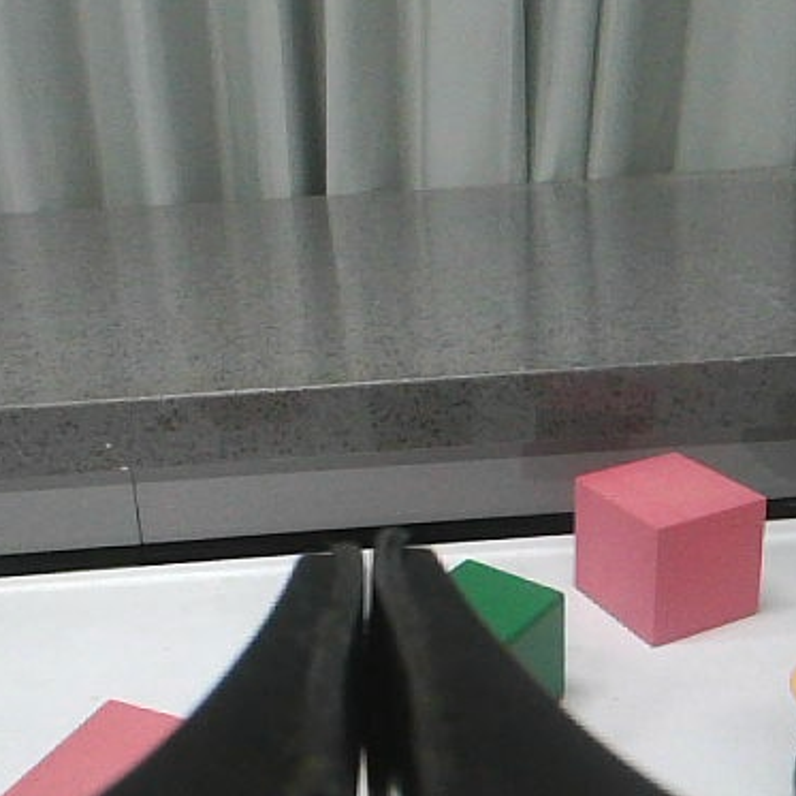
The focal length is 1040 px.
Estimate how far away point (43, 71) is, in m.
1.117
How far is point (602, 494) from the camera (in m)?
0.481
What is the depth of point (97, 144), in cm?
115.7
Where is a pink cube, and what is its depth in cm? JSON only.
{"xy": [669, 530], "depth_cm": 44.8}
